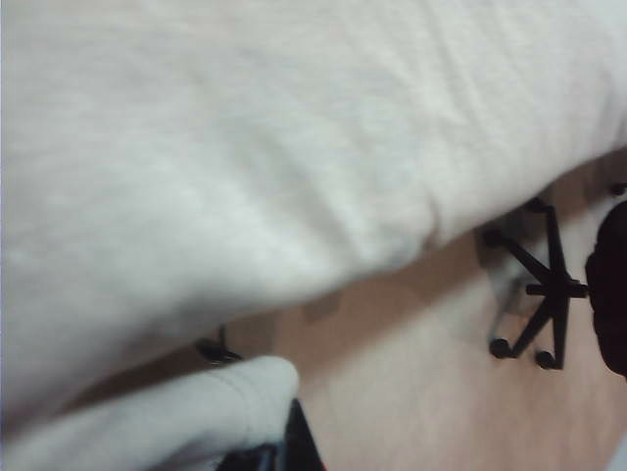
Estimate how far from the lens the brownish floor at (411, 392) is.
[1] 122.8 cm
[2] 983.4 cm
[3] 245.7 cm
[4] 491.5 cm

1

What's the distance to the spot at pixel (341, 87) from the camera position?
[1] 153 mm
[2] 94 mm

2

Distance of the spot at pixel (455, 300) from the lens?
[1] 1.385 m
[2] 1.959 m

1

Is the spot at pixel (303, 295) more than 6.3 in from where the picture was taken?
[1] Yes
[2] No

2

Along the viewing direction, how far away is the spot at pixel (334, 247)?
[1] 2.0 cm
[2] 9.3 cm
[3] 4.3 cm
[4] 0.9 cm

2

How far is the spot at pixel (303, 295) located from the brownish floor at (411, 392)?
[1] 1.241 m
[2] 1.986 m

1

